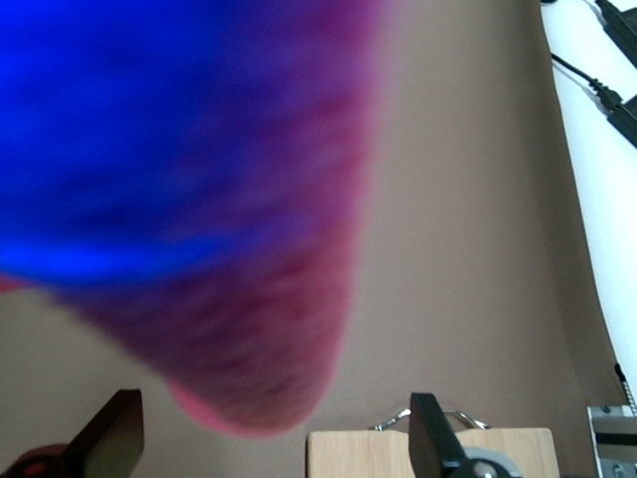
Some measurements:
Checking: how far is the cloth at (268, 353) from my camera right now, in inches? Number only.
11.5

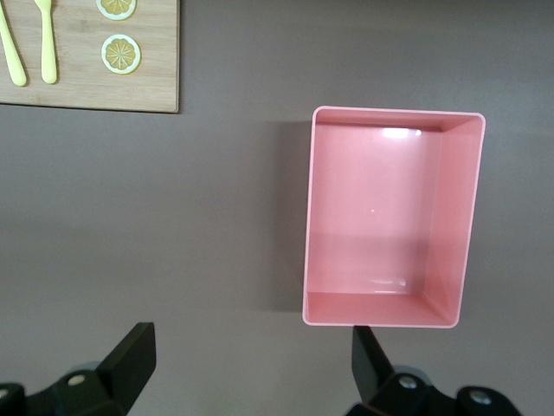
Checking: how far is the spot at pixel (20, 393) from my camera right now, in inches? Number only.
4.1

